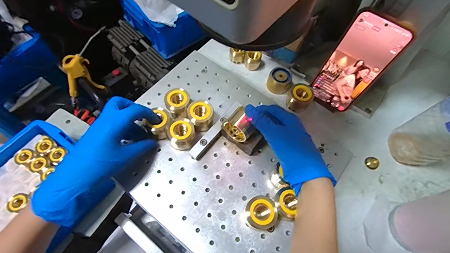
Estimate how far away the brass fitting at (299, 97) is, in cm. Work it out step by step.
Opposite edges: (299, 83), (299, 111)
True size parallel to the image plane ≈ 5.0 cm
Apparent size = 111 - 83 = 28 px
Focal length ≈ 240 px
Depth = focal length * true size / apparent size = 240 * 5.0 / 28 = 42.9 cm
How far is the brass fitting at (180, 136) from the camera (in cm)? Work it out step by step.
Opposite edges: (181, 118), (181, 150)
True size parallel to the image plane ≈ 5.0 cm
Apparent size = 150 - 118 = 32 px
Depth = focal length * true size / apparent size = 240 * 5.0 / 32 = 37.5 cm
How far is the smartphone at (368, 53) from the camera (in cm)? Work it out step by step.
Opposite edges: (392, 18), (330, 110)
True size parallel to the image plane ≈ 17.1 cm
Apparent size = sqrt((392 - 330)^2 + (110 - 18)^2) = 111 px
Depth = focal length * true size / apparent size = 240 * 17.1 / 111 = 37.0 cm
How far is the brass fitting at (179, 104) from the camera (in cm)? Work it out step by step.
Opposite edges: (167, 108), (188, 93)
True size parallel to the image plane ≈ 4.4 cm
Apparent size = sqrt((188 - 167)^2 + (108 - 93)^2) = 26 px
Depth = focal length * true size / apparent size = 240 * 4.4 / 26 = 40.6 cm
